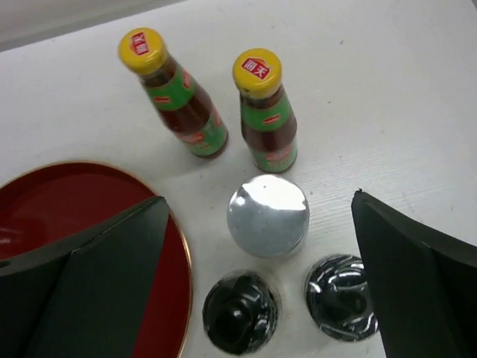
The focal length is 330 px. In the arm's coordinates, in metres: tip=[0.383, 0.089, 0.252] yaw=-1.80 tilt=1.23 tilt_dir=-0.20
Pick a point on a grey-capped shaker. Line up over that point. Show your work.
Grey-capped shaker: pixel (269, 207)
Going straight down, the gripper lands at: (275, 228)
Offset right in the picture ≈ -0.003 m
Offset up in the picture ≈ 0.015 m
Picture right, in the arm's axes = (cos(yaw), sin(yaw)) = (cos(-1.80), sin(-1.80)) = (-0.227, -0.974)
Picture up, in the arm's axes = (-sin(yaw), cos(yaw)) = (0.974, -0.227)
Move = offset right · picture right + offset up · picture up = -0.003 · (-0.227, -0.974) + 0.015 · (0.974, -0.227) = (0.015, 0.000) m
New position = tip + move = (0.383, 0.089) + (0.015, 0.000) = (0.398, 0.089) m
Distance to move = √(0.015² + 0.000²) = 0.015 m
Lined up before moving (within 0.02 m)? 0.015 < 0.02, so yes
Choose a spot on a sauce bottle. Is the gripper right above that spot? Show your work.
Sauce bottle: pixel (185, 106)
Going straight down, the gripper lands at: (275, 228)
Offset right in the picture ≈ -0.078 m
Offset up in the picture ≈ 0.110 m
Picture right, in the arm's axes = (cos(yaw), sin(yaw)) = (cos(-1.80), sin(-1.80)) = (-0.227, -0.974)
Picture up, in the arm's axes = (-sin(yaw), cos(yaw)) = (0.974, -0.227)
Move = offset right · picture right + offset up · picture up = -0.078 · (-0.227, -0.974) + 0.110 · (0.974, -0.227) = (0.125, 0.051) m
New position = tip + move = (0.383, 0.089) + (0.125, 0.051) = (0.508, 0.140) m
Distance to move = √(0.125² + 0.051²) = 0.135 m
Lined up (within 0.02 m)? 0.135 ≥ 0.02, so no
